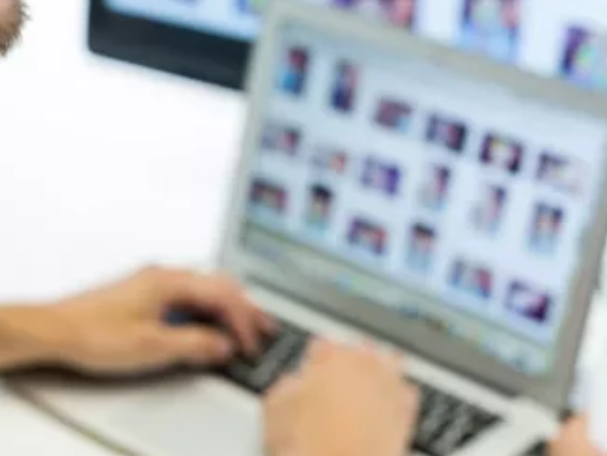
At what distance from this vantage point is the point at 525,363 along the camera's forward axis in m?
1.05

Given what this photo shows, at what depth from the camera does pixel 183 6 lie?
1314 millimetres

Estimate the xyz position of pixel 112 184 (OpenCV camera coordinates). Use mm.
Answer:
(-171, -40, 1385)

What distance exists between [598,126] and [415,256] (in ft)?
0.58

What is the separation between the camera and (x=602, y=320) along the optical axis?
4.04 ft

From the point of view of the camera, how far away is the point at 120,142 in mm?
1464

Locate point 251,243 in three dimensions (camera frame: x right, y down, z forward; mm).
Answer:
(-40, 12, 1194)

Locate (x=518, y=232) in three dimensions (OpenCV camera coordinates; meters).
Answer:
(0.15, 0.00, 1.05)

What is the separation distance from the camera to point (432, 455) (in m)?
1.01

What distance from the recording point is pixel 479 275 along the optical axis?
107 centimetres

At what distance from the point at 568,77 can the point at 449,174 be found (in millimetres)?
147

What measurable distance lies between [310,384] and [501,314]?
5.8 inches

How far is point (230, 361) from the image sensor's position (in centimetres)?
110

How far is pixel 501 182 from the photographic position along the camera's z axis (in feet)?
3.45

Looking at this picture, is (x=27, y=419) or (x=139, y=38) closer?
(x=27, y=419)

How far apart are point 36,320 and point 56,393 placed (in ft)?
0.17

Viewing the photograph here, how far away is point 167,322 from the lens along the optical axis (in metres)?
1.12

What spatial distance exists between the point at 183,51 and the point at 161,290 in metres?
0.29

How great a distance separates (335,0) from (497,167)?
0.26 meters

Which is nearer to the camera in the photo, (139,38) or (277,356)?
(277,356)

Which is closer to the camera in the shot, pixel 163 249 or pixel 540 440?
pixel 540 440
